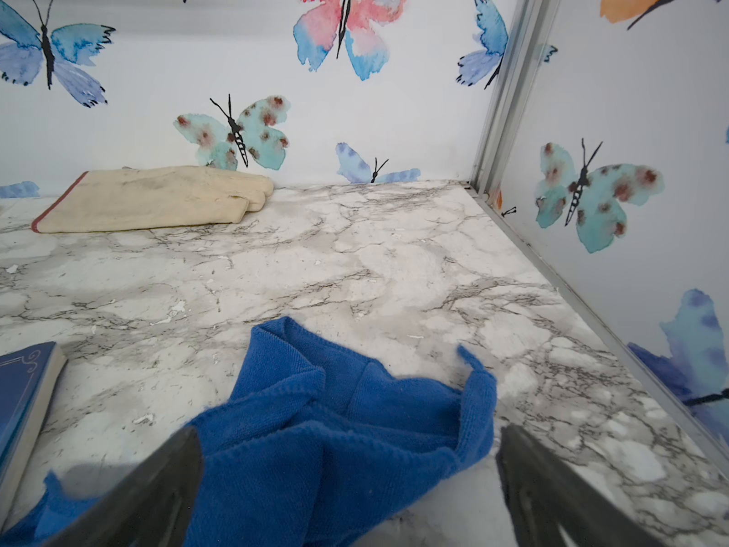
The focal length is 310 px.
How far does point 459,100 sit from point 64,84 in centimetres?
49.7

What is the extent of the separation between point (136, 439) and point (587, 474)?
0.856 ft

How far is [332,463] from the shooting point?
137mm

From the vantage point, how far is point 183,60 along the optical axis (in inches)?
13.63

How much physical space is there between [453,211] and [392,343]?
221 mm

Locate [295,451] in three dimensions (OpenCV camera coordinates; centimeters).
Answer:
(-3.1, 7.3, 13.4)

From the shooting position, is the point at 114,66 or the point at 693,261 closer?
the point at 693,261

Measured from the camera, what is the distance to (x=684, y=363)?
0.274 m

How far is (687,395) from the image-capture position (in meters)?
0.273

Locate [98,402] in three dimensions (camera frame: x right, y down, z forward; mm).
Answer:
(-171, 77, 183)

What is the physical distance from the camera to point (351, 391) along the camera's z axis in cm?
19.8

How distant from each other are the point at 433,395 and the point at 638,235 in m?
0.260

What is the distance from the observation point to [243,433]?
0.154m

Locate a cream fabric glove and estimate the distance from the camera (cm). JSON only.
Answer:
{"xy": [153, 200], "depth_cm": 34.1}

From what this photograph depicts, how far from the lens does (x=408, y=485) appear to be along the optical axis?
5.12 inches

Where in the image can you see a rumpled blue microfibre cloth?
(329, 401)

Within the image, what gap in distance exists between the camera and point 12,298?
0.775 feet

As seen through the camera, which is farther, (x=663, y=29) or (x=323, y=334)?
(x=663, y=29)

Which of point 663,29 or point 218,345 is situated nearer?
point 218,345
